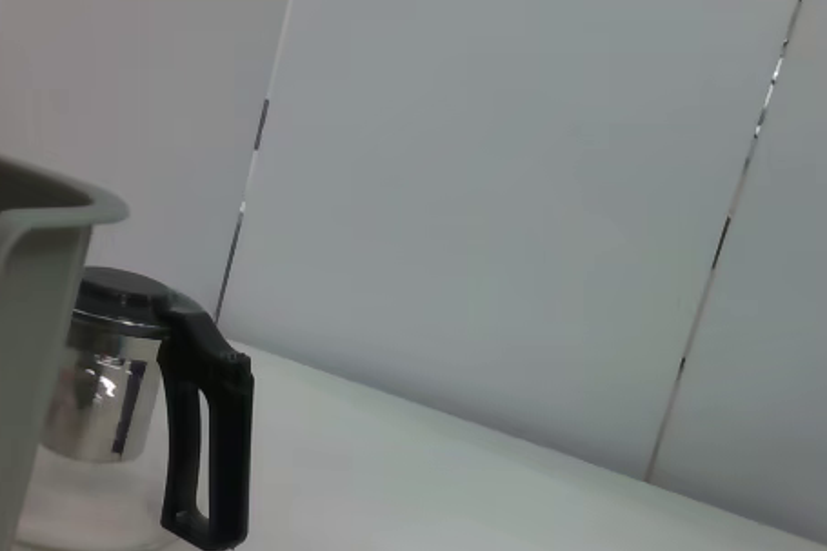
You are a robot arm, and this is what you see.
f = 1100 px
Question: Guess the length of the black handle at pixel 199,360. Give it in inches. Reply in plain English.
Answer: Taking its longest dimension, the black handle at pixel 199,360 measures about 4 inches.

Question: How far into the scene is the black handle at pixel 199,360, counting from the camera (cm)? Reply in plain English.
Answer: The black handle at pixel 199,360 lies at roughly 49 centimetres from the camera.

